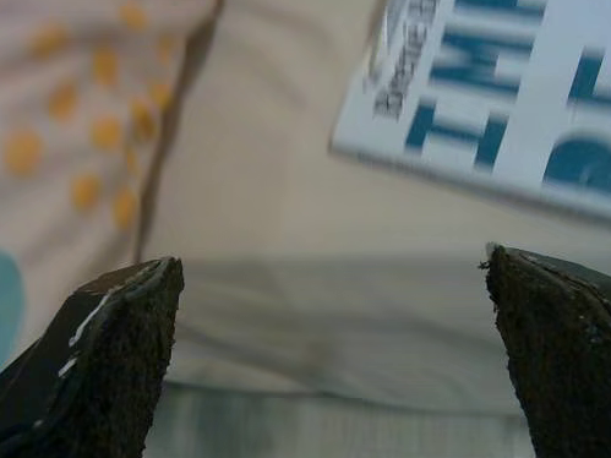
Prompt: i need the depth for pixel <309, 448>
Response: 56.2 cm.

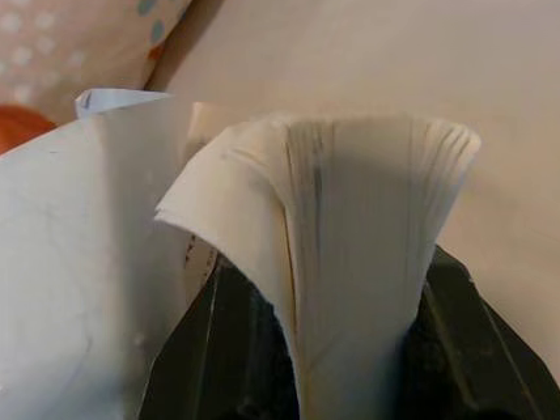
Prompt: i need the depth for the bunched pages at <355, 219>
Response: 6.6 cm.

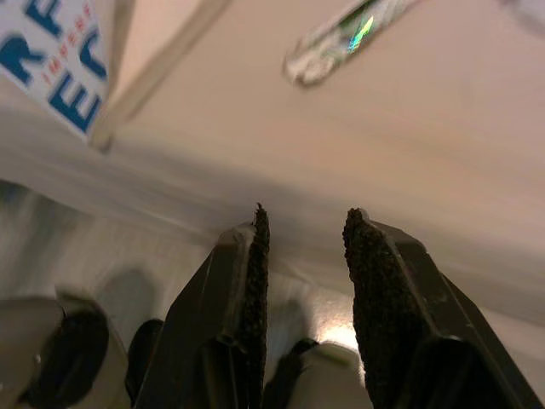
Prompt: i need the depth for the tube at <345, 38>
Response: 20.4 cm.

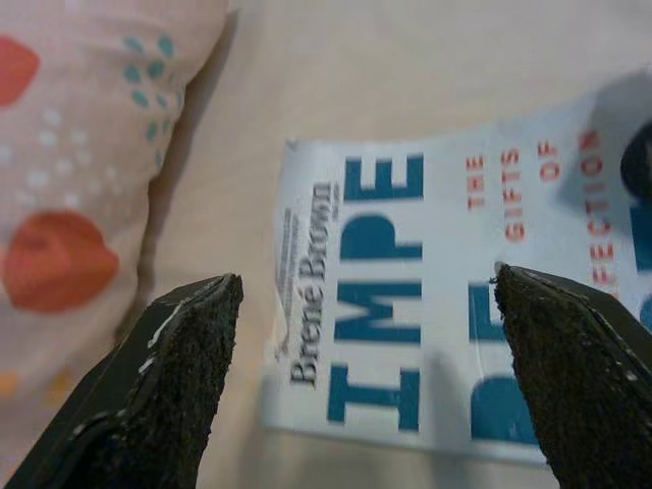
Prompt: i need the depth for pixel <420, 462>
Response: 15.9 cm.

